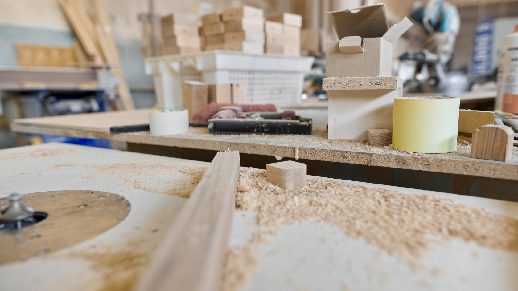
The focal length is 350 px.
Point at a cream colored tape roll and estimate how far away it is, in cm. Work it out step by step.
Pixel: (425, 123)
Edges: (392, 123), (458, 123)
Apparent size = 458 − 392 = 66 px
Physical size ≈ 10.1 cm
Distance = focal length × physical size ÷ apparent size = 350 × 10.1 ÷ 66 = 53.6 cm
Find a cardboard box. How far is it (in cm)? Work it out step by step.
Pixel: (363, 43)
Edges: (326, 76), (405, 17)
Apparent size = √((405 − 326)² + (76 − 17)²) = 99 px
Physical size ≈ 17.8 cm
Distance = focal length × physical size ÷ apparent size = 350 × 17.8 ÷ 99 = 62.9 cm
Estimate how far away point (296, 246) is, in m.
0.38
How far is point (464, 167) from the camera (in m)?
0.50
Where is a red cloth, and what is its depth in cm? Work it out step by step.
Pixel: (218, 106)
Edges: (194, 116), (274, 105)
Apparent size = √((274 − 194)² + (116 − 105)²) = 81 px
Physical size ≈ 19.8 cm
Distance = focal length × physical size ÷ apparent size = 350 × 19.8 ÷ 81 = 85.6 cm
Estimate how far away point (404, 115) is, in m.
0.55
